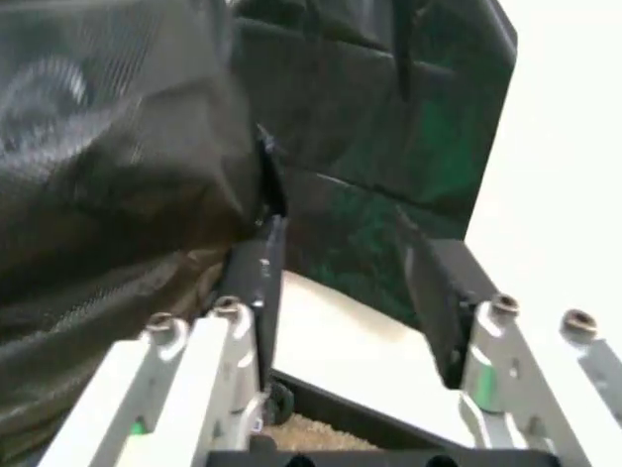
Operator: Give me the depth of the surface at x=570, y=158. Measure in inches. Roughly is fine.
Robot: 14 in
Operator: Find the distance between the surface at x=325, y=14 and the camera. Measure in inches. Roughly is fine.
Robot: 13 in
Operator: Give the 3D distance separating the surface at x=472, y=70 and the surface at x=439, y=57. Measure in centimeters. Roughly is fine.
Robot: 3 cm
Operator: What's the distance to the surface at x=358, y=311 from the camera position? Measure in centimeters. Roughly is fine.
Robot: 47 cm
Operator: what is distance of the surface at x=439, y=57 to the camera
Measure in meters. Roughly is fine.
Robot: 0.32 m
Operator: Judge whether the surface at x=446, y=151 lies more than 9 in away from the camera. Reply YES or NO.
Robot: YES
